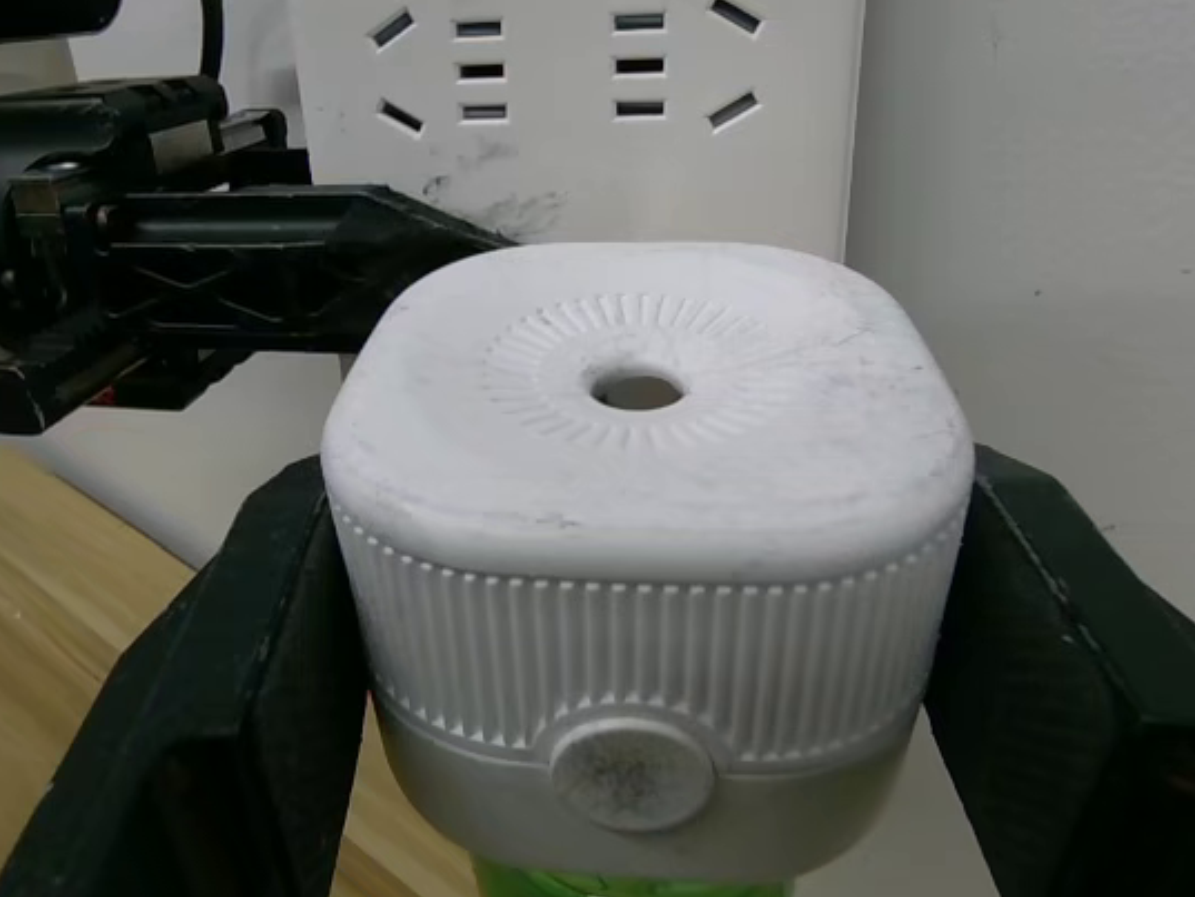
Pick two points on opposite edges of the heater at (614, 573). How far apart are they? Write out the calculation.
Physical span: about 5.0 cm
Opposite edges: (348, 573), (953, 573)
Span in the image = 953 - 348 = 605 px
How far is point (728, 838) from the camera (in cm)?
7.3
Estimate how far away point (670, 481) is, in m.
0.07
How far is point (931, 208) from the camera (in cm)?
17.0
